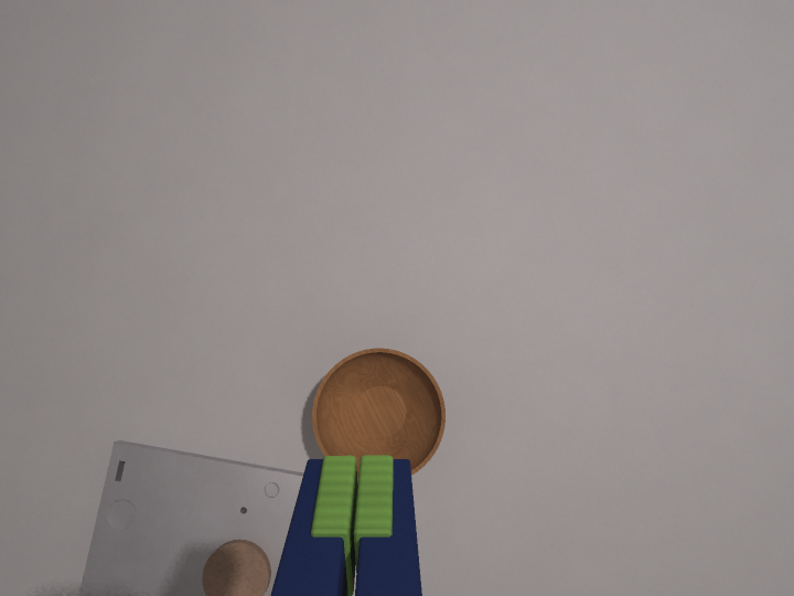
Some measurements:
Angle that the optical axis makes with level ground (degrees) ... 82
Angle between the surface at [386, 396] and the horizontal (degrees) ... 0
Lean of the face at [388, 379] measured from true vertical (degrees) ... 49
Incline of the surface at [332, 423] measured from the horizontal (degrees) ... 50
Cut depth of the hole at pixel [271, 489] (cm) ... 0.4
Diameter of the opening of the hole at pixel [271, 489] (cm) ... 1.0
